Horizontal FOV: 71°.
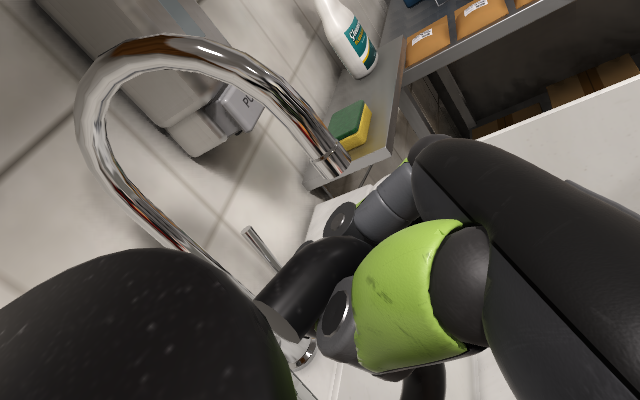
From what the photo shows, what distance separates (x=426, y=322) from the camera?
9.0 cm

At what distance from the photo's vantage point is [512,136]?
0.589 m

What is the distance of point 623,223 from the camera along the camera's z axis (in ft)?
0.244

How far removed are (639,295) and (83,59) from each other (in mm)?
535

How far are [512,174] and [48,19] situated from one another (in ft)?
1.688

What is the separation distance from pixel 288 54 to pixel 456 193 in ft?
2.655

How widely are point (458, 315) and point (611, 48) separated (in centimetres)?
181.6

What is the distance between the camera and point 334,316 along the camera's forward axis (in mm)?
121

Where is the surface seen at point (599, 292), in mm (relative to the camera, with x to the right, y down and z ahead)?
(39, 13, 62)

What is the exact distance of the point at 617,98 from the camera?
529 mm

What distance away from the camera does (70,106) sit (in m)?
0.447

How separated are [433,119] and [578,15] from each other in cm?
56.5

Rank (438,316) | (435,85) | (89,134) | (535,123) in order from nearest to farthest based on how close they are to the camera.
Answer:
(438,316) < (89,134) < (535,123) < (435,85)

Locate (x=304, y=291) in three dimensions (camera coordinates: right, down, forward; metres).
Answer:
(-0.004, 0.025, 0.124)

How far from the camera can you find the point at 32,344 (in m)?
0.106

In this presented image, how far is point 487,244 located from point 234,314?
49 mm

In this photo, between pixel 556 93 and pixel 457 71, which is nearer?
pixel 556 93

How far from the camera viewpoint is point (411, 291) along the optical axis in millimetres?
91

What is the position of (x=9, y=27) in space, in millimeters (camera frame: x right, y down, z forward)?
(-291, -162, 422)

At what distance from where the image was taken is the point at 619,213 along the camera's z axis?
0.260 ft

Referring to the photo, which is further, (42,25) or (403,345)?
(42,25)

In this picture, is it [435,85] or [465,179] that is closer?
[465,179]

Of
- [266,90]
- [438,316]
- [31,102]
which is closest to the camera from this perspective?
[438,316]
